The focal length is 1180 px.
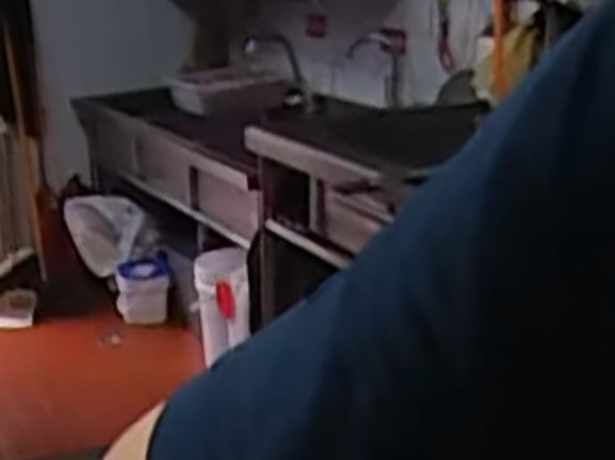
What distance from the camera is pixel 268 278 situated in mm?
2924

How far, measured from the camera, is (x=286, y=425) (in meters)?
0.325

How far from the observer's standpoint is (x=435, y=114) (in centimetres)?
295.1

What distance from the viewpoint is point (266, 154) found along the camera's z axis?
9.187 feet

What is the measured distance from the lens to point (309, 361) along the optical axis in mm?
322

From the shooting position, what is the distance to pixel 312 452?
0.316m
